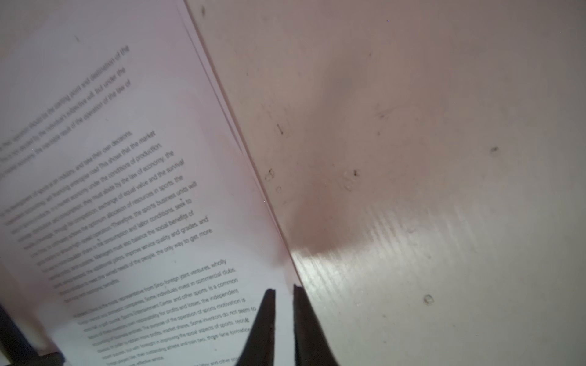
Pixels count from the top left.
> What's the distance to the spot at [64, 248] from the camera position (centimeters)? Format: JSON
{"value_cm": 14.0}
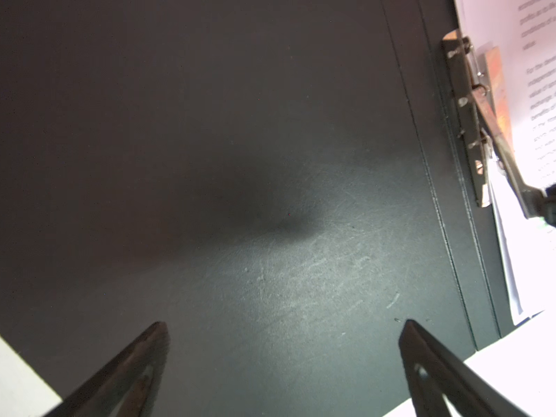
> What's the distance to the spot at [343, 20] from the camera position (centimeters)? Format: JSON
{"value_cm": 11.2}
